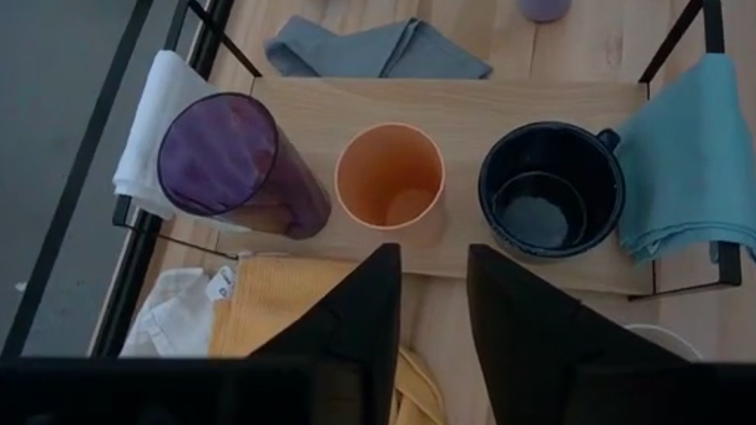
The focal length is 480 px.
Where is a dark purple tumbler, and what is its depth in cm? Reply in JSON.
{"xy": [236, 177], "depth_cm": 38.4}
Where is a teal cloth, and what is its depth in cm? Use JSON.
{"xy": [696, 204], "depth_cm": 28.5}
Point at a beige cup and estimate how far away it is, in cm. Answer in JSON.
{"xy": [390, 164], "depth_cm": 39.8}
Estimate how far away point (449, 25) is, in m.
0.55
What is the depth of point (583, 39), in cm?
51.9
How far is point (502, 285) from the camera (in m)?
0.08
